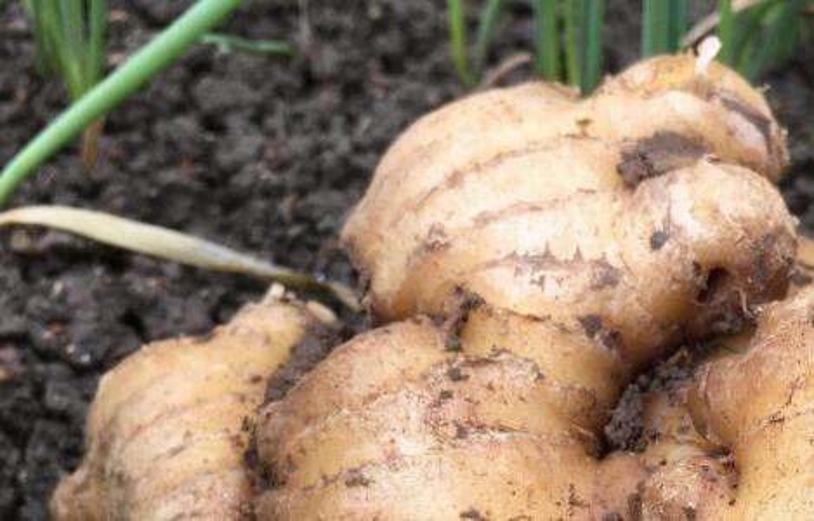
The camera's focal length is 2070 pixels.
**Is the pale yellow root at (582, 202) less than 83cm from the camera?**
Yep.

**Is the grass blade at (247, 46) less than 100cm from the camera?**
Yep.

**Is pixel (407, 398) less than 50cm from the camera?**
Yep.

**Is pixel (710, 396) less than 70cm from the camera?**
Yep.

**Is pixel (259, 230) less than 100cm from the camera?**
Yep.

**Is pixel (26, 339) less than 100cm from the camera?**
Yep.

